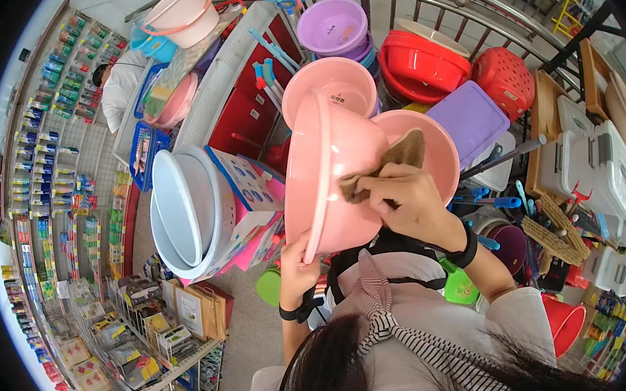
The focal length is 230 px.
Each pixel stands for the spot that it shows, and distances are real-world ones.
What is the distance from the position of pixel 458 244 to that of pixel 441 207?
0.056 m

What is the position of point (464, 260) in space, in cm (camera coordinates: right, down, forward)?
(19.6, 8.6, 23.7)

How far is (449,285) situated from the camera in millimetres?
1000

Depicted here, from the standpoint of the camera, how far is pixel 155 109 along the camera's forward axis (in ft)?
2.619

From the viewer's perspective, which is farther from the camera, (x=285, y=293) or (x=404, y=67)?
(x=404, y=67)

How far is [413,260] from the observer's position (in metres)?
0.447

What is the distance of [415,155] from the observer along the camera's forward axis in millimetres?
346

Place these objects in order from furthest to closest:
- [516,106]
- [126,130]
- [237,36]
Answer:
[126,130]
[237,36]
[516,106]

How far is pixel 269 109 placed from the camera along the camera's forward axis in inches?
51.78

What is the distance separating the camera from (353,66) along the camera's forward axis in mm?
676

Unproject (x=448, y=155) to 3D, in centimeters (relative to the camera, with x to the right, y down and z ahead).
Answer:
(41.5, -12.4, 59.6)

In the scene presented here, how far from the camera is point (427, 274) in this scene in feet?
1.360

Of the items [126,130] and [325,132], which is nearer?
[325,132]

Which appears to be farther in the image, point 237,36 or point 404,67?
point 237,36

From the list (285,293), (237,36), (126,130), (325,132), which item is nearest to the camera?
(325,132)

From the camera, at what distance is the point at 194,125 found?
0.849 m

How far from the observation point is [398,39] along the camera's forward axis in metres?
0.669

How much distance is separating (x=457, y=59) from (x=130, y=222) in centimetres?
287.9

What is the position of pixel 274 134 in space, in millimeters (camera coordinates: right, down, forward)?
(-268, -418, 1486)

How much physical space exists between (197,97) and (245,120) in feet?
1.224

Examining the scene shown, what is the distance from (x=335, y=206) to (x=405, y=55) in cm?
75.9

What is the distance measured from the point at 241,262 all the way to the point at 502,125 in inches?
50.17

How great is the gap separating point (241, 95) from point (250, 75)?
0.117 metres
